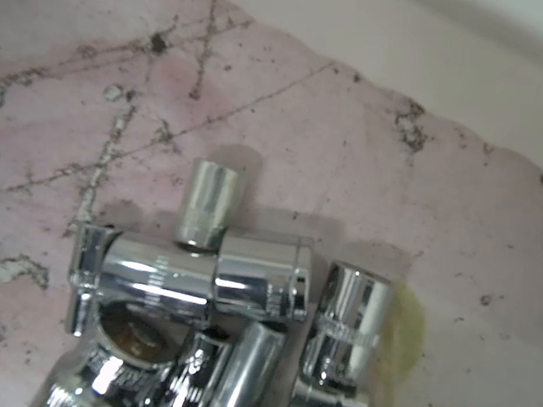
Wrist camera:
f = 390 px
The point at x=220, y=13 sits 11.2cm from the camera.
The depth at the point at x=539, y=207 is 9.9cm.
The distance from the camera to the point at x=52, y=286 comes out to 11.2cm.
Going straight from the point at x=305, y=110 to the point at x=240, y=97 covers 1.8cm.
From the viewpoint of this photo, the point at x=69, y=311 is 10.0cm away.
